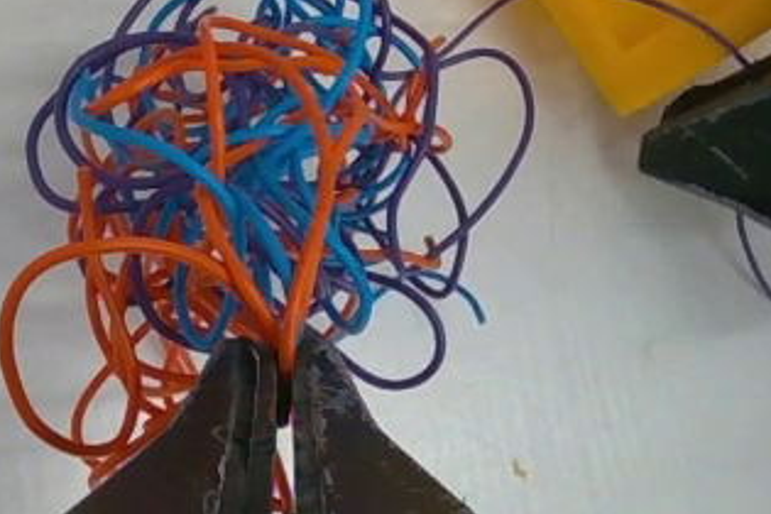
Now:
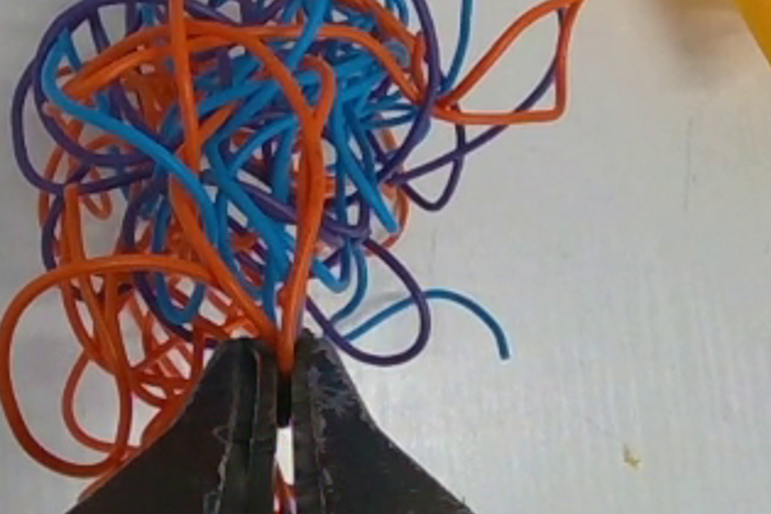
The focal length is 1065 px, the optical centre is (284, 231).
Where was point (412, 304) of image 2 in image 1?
hidden
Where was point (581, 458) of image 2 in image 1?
[471, 477]
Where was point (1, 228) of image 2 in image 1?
out of view
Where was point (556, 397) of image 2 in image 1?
[444, 422]
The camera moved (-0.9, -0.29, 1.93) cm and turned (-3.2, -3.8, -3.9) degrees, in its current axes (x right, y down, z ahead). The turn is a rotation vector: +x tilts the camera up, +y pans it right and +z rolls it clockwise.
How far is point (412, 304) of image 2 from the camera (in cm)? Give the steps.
Same point in image 1: hidden, so can't triangulate
Estimated depth: about 24.8 cm
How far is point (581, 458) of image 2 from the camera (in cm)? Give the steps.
Same point in image 1: (471, 477)
Lens distortion: small
Without the rotation = (471, 477) rotated by (3.2, 3.8, 3.9) degrees = (527, 432)
Shift in x = 527 - 581 = -54 px
Pixels from centre = 527 - 284 = 243 px
Depth = (focal length * move right - pixels from centre * move ahead) / shift = (1065 * (-0.9) - 243 * 1.93) / (-54) = (-958.5 - 468.99) / (-54) = -1427.49 / (-54) = 26.4 cm
